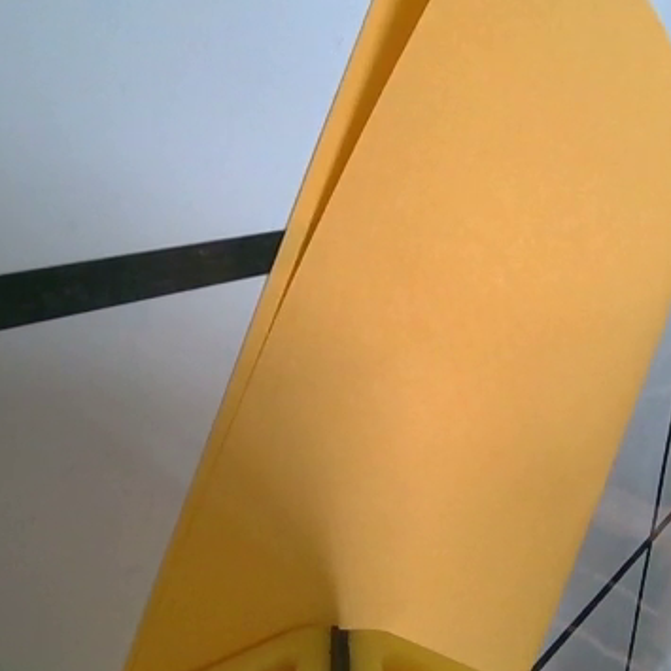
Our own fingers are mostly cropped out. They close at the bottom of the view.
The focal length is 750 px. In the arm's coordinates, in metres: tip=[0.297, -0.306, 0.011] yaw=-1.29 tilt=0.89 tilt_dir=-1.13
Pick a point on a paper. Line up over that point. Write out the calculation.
Paper: pixel (484, 312)
Going straight down, the gripper lands at: (317, 653)
Gap right in the picture ≈ 0.035 m
Gap up in the picture ≈ 0.039 m
Picture right, in the arm's axes = (cos(yaw), sin(yaw)) = (cos(-1.29), sin(-1.29)) = (0.277, -0.961)
Picture up, in the arm's axes = (-sin(yaw), cos(yaw)) = (0.961, 0.277)
Move = gap right · picture right + gap up · picture up = 0.035 · (0.277, -0.961) + 0.039 · (0.961, 0.277) = (0.047, -0.023) m
Target = tip + move = (0.297, -0.306) + (0.047, -0.023) = (0.344, -0.329) m
Distance to move = √(0.047² + (-0.023)²) = 0.052 m
Already lined up (within 0.02 m)? 0.052 ≥ 0.02, so no
